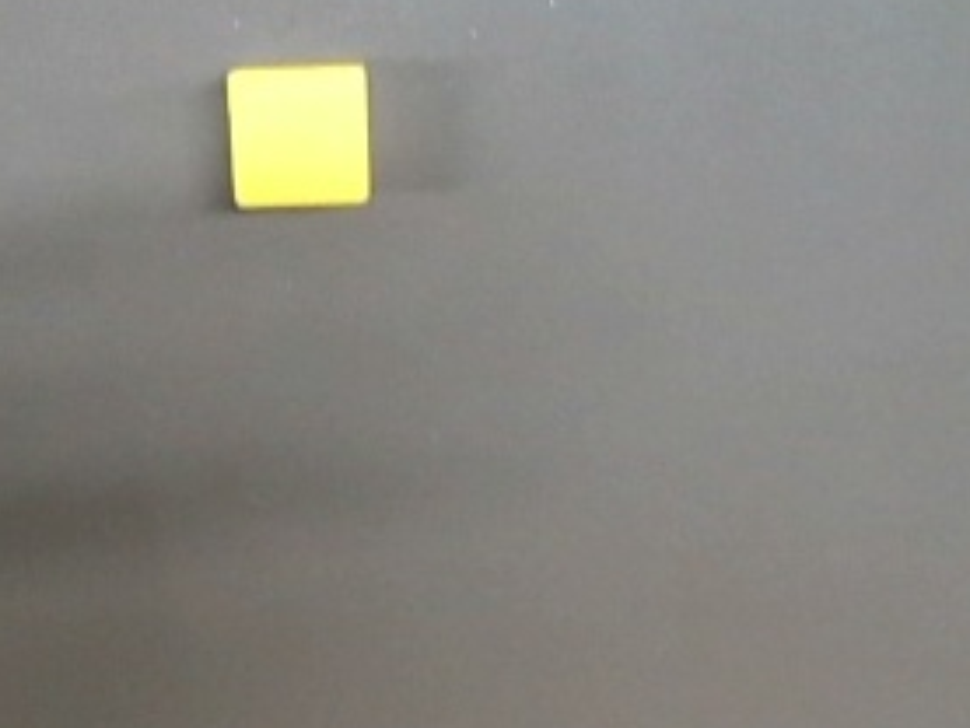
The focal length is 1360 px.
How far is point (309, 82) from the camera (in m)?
0.478
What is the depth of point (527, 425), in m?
0.571
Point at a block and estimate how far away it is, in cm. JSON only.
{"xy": [295, 117], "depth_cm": 48.3}
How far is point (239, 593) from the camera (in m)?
0.602
